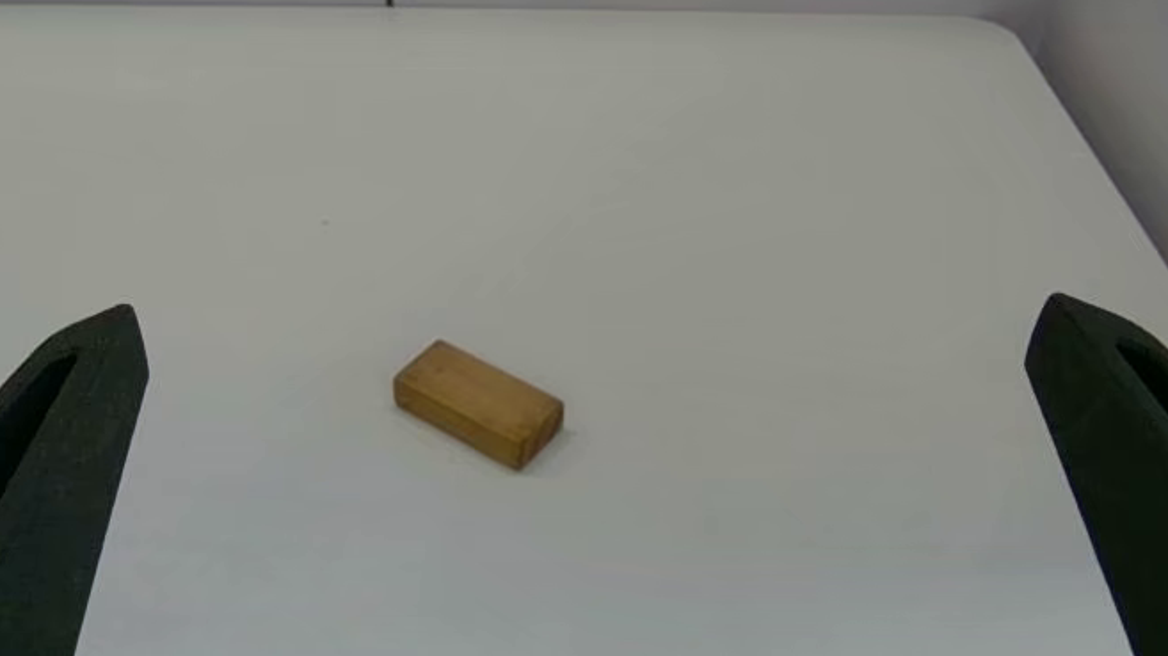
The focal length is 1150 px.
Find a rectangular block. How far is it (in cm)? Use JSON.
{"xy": [480, 404], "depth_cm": 39.8}
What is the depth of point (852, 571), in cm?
35.7
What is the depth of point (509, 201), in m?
0.521
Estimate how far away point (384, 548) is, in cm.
36.6
